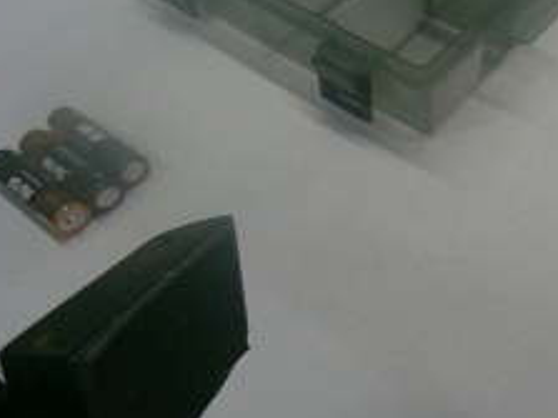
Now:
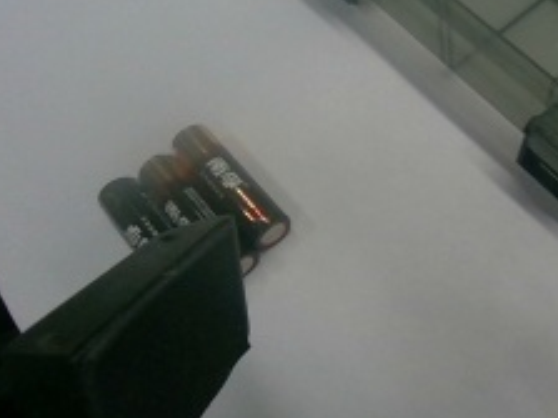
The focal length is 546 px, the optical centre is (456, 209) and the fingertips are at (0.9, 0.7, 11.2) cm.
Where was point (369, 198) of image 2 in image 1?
[213, 142]
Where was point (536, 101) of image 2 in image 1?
[318, 39]
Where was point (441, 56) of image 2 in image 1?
[267, 43]
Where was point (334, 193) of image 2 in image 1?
[185, 143]
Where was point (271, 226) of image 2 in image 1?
[130, 164]
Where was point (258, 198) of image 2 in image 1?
[120, 146]
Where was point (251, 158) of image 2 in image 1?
[113, 125]
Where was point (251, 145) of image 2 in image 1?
[113, 117]
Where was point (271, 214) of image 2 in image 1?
[131, 155]
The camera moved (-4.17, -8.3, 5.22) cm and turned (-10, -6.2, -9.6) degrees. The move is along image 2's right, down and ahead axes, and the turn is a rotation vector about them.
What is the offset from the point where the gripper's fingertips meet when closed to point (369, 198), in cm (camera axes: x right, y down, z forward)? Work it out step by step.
Match in image 1: (213, 142)
Lens distortion: small
Corrected for the turn = (213, 142) rotated by (10, 6.2, 9.6) degrees = (294, 12)
Shift in y = 12 − 198 = -186 px
Pixels from centre = 12 − 209 = -197 px
Depth = (focal length × move down − pixels from centre × move ahead) / shift = (546 × (-8.3) − (-197) × 5.22) / (-186) = (-4531.8 − (-1028.34)) / (-186) = -3503.46 / (-186) = 18.8 cm
Right of the camera = (x − centre x) × depth / focal length = (369 − 456) × 18.8 / 546 = -3.0 cm
Down from the camera = (y − centre y) × depth / focal length = (198 − 209) × 18.8 / 546 = -0.4 cm
Offset = (right, down, depth) − fingertips = (-3.0, -0.4, 18.8) − (0.9, 0.7, 11.2) = (-3.9, -1.1, 7.6) cm
Would closing now pinch that exact spot? no
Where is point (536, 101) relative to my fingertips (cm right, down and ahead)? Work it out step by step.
Match in image 1: (318, 39)
Lens distortion: small
Corrected for the turn = (318, 39) rotated by (10, 6.2, 9.6) degrees = (411, -85)
Shift in y = -85 − 101 = -186 px
Pixels from centre = -85 − 209 = -294 px
Depth = (focal length × move down − pixels from centre × move ahead) / shift = (546 × (-8.3) − (-294) × 5.22) / (-186) = (-4531.8 − (-1534.68)) / (-186) = -2997.12 / (-186) = 16.1 cm
Right of the camera = (x − centre x) × depth / focal length = (536 − 456) × 16.1 / 546 = 2.4 cm
Down from the camera = (y − centre y) × depth / focal length = (101 − 209) × 16.1 / 546 = -3.2 cm
Offset = (right, down, depth) − fingertips = (2.4, -3.2, 16.1) − (0.9, 0.7, 11.2) = (1.5, -3.9, 4.9) cm
Would closing now pinch that exact spot? no
